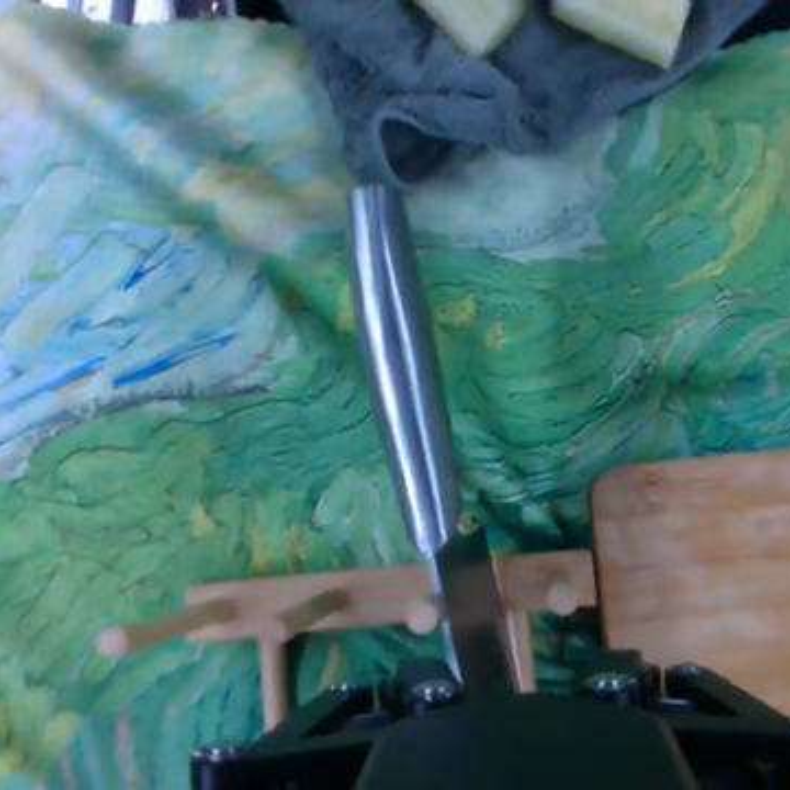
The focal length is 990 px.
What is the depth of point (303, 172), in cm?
41.0
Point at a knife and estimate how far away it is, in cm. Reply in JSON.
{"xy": [393, 321], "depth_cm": 30.9}
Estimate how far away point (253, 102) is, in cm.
41.5
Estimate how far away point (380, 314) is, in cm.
30.9
